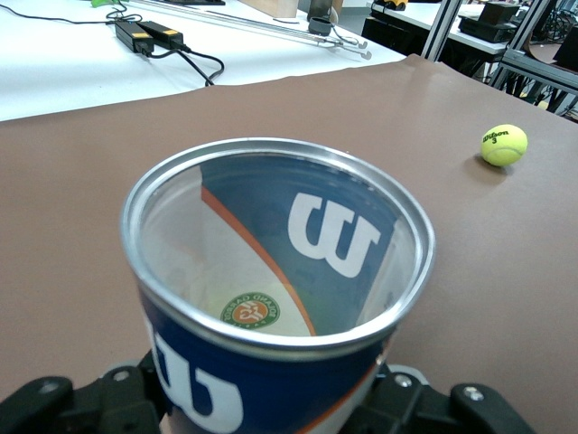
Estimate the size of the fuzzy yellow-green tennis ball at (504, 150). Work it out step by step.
True size: about 6.7 cm
Edge pixels: (504, 125), (504, 165)
Apparent size = 165 - 125 = 40 px
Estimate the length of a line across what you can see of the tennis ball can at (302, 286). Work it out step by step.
True size: about 7.6 cm
Edge pixels: (138, 286), (424, 286)
Apparent size = 424 - 138 = 286 px
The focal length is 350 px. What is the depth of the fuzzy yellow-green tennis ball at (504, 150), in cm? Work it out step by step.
Depth = focal length * true size / apparent size = 350 * 6.7 / 40 = 58.6 cm
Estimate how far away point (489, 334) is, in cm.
32.7
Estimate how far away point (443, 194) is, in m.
0.491
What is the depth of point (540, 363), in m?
0.312
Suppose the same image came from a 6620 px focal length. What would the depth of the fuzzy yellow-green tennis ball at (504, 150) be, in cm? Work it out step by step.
Depth = focal length * true size / apparent size = 6620 * 6.7 / 40 = 1108.8 cm
